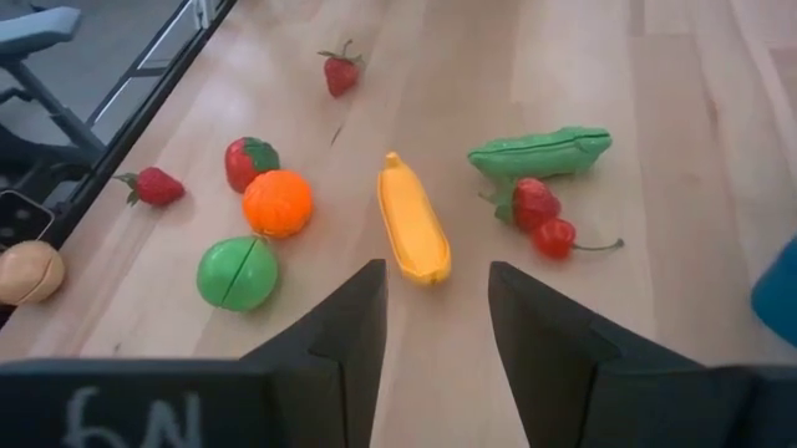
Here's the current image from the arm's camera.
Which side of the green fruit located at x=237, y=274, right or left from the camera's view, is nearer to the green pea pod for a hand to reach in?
right
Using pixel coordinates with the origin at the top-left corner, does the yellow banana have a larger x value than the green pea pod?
no
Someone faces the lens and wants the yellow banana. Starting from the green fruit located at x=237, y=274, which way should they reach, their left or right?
left
